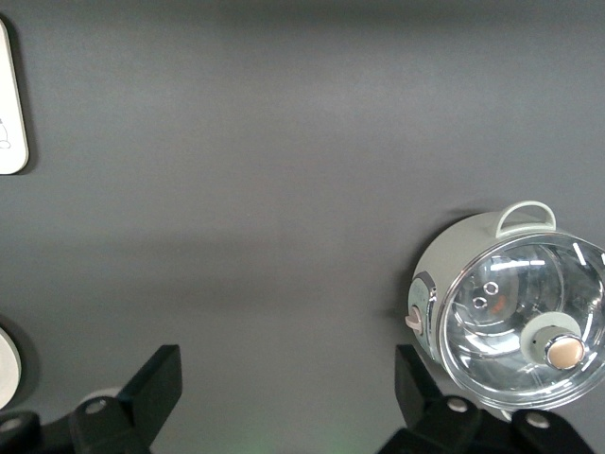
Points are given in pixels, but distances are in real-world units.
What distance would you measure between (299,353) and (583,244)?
42.8 cm

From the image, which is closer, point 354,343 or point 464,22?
point 464,22

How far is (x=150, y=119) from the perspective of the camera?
0.52m

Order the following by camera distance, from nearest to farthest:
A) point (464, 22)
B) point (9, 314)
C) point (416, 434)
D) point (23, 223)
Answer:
point (416, 434), point (464, 22), point (23, 223), point (9, 314)

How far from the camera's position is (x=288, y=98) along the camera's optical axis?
509mm

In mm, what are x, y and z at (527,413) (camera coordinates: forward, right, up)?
(100, 62, -51)

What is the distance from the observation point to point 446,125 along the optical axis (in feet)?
1.70

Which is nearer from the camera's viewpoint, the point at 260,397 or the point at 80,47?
the point at 80,47

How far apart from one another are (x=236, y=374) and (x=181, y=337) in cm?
11.1

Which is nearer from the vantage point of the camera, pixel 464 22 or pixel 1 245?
pixel 464 22

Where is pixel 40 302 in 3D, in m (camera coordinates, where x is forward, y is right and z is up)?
(0.585, -0.428, -0.119)

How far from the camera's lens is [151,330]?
0.60 meters

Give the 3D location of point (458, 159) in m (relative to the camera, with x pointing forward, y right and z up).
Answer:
(0.529, 0.222, 0.100)

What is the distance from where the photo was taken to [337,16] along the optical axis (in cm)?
48.5

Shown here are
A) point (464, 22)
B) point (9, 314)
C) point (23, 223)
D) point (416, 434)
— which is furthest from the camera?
point (9, 314)

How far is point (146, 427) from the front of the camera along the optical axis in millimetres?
122

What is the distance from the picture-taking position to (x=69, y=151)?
52.8cm

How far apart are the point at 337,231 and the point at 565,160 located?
348 millimetres

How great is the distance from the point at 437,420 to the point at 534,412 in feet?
0.09

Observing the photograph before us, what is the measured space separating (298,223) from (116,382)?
1.373 ft

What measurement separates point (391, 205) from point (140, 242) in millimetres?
387

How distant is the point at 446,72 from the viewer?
0.50 m

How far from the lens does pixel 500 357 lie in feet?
1.61
